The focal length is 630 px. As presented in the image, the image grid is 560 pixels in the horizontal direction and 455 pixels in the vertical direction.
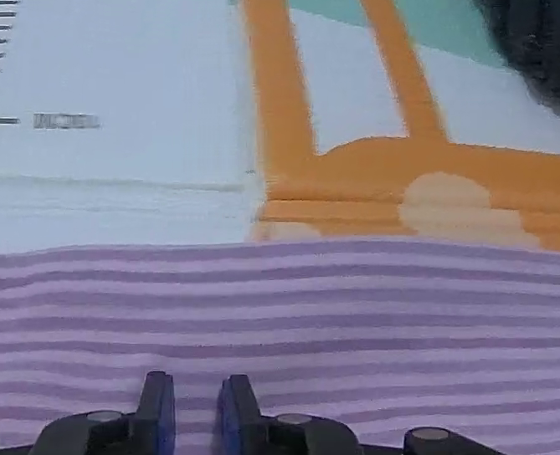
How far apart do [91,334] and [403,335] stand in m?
0.091

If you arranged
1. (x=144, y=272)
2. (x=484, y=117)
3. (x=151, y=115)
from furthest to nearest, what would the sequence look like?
(x=484, y=117) > (x=151, y=115) > (x=144, y=272)

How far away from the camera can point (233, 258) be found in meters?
0.186

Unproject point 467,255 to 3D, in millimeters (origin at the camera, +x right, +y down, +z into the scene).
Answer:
(62, 9, 200)

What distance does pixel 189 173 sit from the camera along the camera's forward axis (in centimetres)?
24.3

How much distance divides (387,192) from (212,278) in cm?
10.1

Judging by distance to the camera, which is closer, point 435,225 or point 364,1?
point 435,225

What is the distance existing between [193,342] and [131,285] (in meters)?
0.025

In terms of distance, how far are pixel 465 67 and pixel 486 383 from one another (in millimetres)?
198

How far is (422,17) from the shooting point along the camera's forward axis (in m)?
0.345

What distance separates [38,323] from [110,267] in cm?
2.7

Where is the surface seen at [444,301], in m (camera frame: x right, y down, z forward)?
(0.052, 0.023, 0.191)

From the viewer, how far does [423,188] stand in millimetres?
261

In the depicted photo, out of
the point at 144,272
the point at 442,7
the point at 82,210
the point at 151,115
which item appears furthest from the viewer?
the point at 442,7

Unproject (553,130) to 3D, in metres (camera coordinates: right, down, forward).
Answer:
(0.147, -0.051, 0.309)

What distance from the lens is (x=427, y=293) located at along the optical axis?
18.9cm

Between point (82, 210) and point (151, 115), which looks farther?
point (151, 115)

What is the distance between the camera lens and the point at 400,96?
0.973ft

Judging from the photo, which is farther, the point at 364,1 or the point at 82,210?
the point at 364,1

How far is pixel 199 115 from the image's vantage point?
263 mm

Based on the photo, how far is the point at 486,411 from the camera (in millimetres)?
177

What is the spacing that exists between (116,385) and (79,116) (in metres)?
0.135

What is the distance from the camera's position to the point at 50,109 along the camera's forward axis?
0.250 meters
